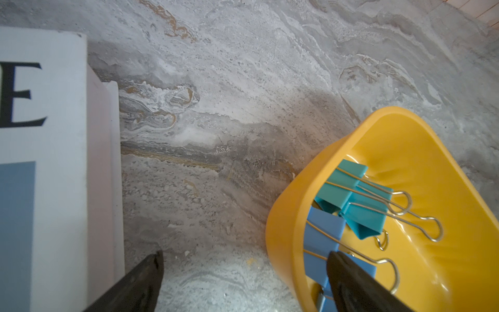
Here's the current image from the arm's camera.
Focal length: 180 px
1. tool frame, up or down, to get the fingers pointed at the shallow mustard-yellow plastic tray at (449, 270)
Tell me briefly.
Shift down.
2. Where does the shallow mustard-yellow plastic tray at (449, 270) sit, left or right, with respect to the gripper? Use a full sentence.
To bring the tool in line with the shallow mustard-yellow plastic tray at (449, 270), nudge it right.
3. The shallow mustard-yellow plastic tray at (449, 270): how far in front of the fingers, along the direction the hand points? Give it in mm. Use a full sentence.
Along the tool axis, the shallow mustard-yellow plastic tray at (449, 270) sits beyond the tool tip by 45 mm.
